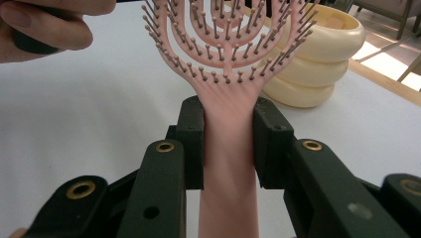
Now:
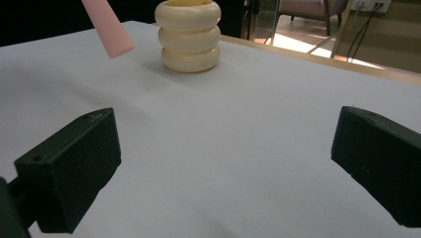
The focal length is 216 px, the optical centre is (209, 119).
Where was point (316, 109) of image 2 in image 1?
out of view
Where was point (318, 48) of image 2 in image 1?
[382, 52]
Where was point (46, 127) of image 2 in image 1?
[117, 166]
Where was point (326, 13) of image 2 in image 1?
[405, 12]
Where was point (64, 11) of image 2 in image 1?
out of view
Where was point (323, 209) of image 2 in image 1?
out of view
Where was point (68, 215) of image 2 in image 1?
on the gripper
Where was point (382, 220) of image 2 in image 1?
out of view
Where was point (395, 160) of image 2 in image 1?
on the gripper
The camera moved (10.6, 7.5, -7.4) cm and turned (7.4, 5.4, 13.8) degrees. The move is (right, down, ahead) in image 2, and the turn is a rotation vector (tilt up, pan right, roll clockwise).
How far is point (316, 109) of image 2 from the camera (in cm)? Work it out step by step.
Match in image 1: out of view, so can't triangulate
Estimated depth ≈ 26.8 cm
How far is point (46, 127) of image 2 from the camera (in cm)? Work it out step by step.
Match in image 1: (117, 166)
Lens distortion: small
With the camera's turn undone = (117, 166) rotated by (-7.4, -5.4, -13.8) degrees = (106, 224)
Shift in y = 224 - 127 = 97 px
Pixels from centre = 224 - 119 = 105 px
Depth = (focal length · move down - pixels from centre · move ahead) / shift = (216 · 7.5 - 105 · (-7.4)) / 97 = (1620 - (-777)) / 97 = 2397 / 97 = 24.7 cm
